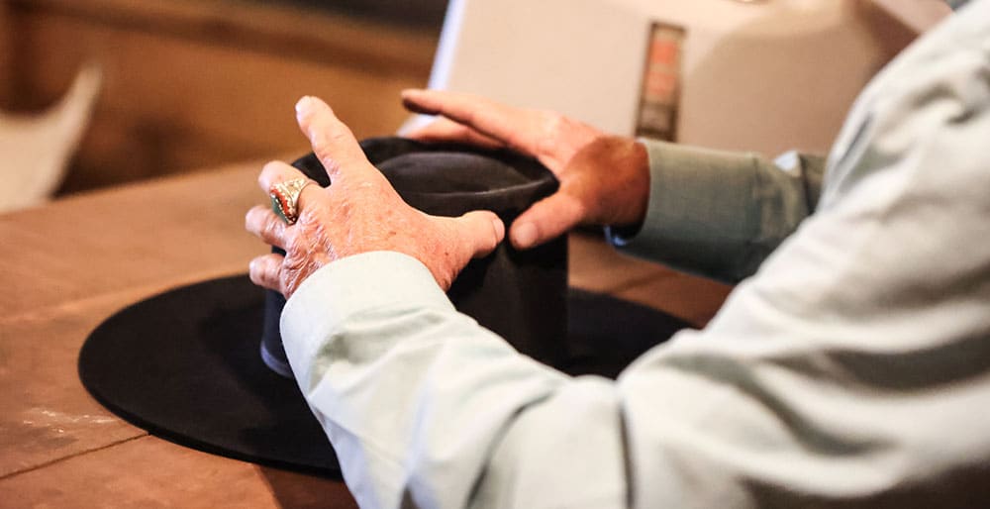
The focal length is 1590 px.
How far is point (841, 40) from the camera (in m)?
1.339
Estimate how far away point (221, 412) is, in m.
0.966
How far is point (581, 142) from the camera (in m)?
1.222
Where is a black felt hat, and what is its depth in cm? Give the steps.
Position in the image: (228, 321)
Opposite edges: (94, 395), (678, 321)
Span in the image = √((678 − 94)² + (395 − 321)²) = 589 px
True span ≈ 38.0 cm
Distance = focal length × true span ÷ span in the image = 1590 × 38.0 ÷ 589 = 102.6 cm
